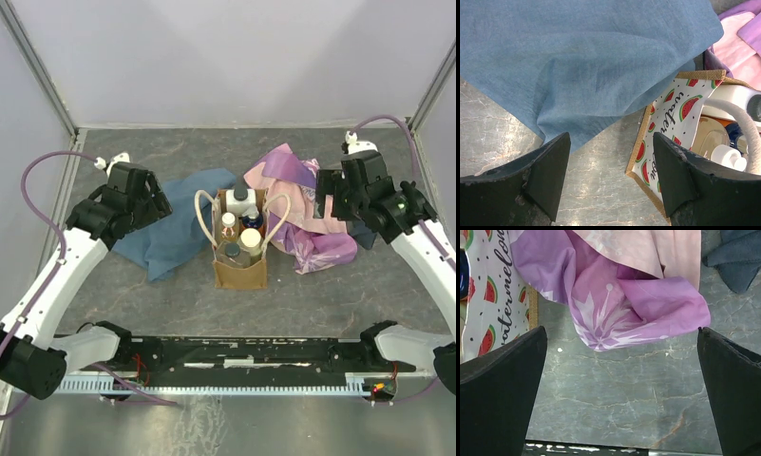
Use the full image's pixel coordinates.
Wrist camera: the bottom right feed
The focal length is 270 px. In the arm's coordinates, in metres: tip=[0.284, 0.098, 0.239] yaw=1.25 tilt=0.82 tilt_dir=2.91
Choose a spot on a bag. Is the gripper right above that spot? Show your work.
Bag: at (488, 279)
Where the gripper would land: (635, 308)
Offset right in the image ≈ -0.141 m
Offset up in the image ≈ 0.035 m
Image right, in the arm's axes = (cos(yaw), sin(yaw)) = (cos(1.25), sin(1.25)) = (0.315, 0.949)
Image up, in the arm's axes = (-sin(yaw), cos(yaw)) = (-0.949, 0.315)
Move = offset right × image right + offset up × image up = -0.141 × (0.315, 0.949) + 0.035 × (-0.949, 0.315) = (-0.078, -0.123) m
Target = tip + move = (0.284, 0.098) + (-0.078, -0.123) = (0.206, -0.025) m
Distance to move = √((-0.078)² + (-0.123)²) = 0.146 m
Lined up (within 0.02 m)? 0.146 ≥ 0.02, so no
